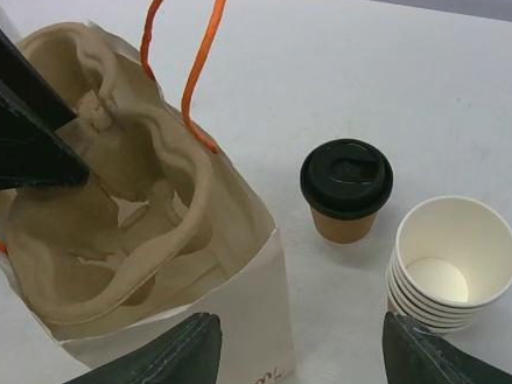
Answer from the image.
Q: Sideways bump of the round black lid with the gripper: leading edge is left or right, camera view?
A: right
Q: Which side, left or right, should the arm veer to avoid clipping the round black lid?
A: left
